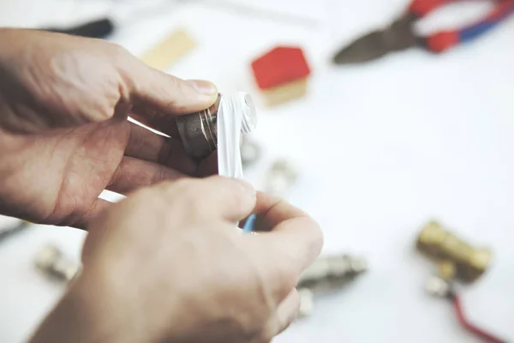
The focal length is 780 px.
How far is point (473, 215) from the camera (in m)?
0.611
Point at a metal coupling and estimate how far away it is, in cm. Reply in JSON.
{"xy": [207, 123], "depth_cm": 50.1}
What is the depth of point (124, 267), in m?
0.411
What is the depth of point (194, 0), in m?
0.734
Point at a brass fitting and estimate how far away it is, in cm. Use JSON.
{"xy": [453, 253], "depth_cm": 56.9}
